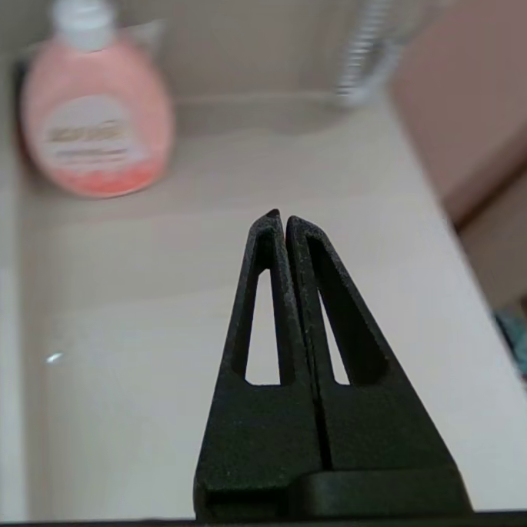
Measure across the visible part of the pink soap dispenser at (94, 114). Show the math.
Real span ≈ 12.9 cm
Edge pixels: (44, 43), (146, 186)
Span in the image = sqrt((146 - 44)^2 + (186 - 43)^2) = 176 px
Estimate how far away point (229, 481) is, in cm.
6.7
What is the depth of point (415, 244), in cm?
43.9
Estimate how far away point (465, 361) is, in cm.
39.6
